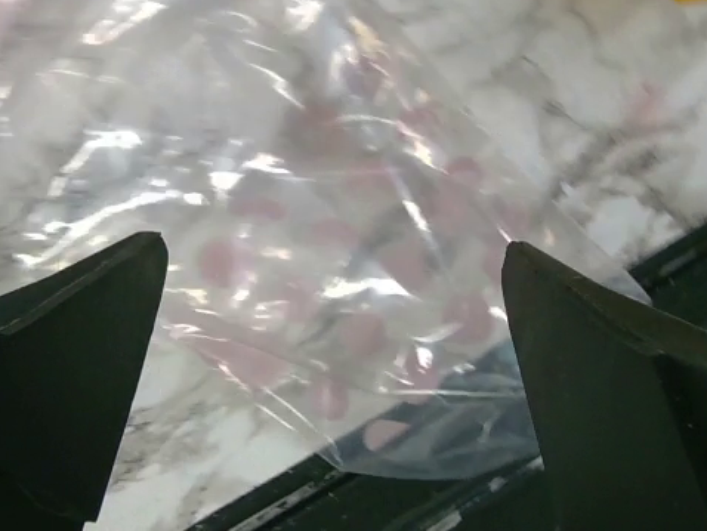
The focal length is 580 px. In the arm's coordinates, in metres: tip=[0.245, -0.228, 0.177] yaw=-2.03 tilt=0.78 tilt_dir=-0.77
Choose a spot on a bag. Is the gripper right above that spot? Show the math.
Bag: at (290, 193)
Going straight down, the gripper lands at: (252, 178)
Offset right in the picture: about 0.020 m
Offset up in the picture: about -0.009 m
Picture right, in the arm's axes = (cos(yaw), sin(yaw)) = (cos(-2.03), sin(-2.03)) = (-0.443, -0.896)
Picture up, in the arm's axes = (-sin(yaw), cos(yaw)) = (0.896, -0.443)
Move = offset right * picture right + offset up * picture up = 0.020 * (-0.443, -0.896) + (-0.009) * (0.896, -0.443) = (-0.017, -0.014) m
Goal = tip + move = (0.245, -0.228) + (-0.017, -0.014) = (0.228, -0.242) m
Length of the move = sqrt((-0.017)^2 + (-0.014)^2) = 0.022 m
Lined up (within 0.02 m)? 0.022 >= 0.02, so no
